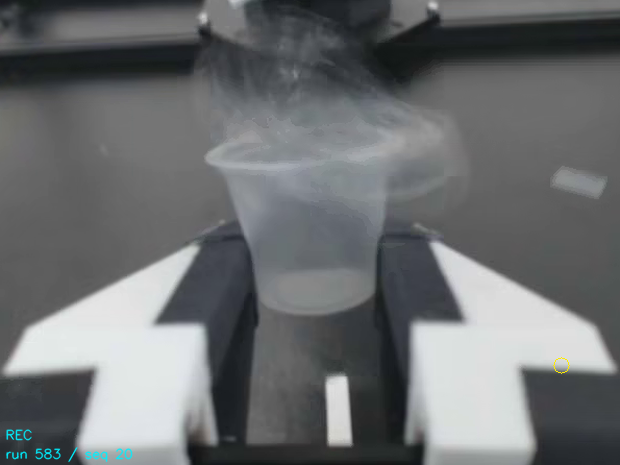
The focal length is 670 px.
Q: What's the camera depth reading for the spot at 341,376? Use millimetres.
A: 281 millimetres
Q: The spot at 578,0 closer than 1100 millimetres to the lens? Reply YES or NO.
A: YES
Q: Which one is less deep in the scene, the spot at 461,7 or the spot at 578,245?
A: the spot at 578,245
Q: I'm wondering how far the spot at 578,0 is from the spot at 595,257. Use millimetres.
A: 373 millimetres
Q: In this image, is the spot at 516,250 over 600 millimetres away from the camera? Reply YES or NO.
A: NO
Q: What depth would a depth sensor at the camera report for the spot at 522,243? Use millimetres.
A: 346 millimetres
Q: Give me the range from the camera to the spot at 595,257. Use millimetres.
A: 335 millimetres
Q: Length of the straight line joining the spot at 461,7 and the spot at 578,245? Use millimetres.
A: 344 millimetres
